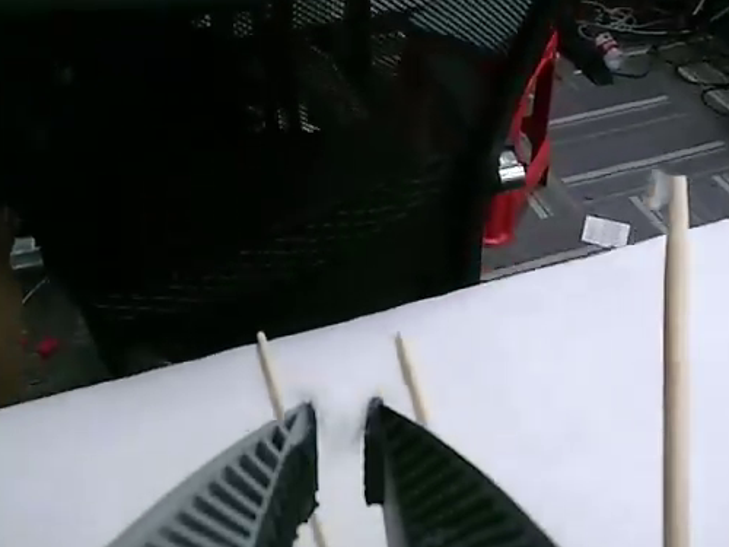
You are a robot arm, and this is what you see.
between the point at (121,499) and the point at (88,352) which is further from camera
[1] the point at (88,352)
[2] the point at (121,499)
1
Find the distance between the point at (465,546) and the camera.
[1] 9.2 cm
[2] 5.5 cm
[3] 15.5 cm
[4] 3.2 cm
1
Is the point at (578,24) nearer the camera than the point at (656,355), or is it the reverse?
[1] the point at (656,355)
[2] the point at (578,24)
1
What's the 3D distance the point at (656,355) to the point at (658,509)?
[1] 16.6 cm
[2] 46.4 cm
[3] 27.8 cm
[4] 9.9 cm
4
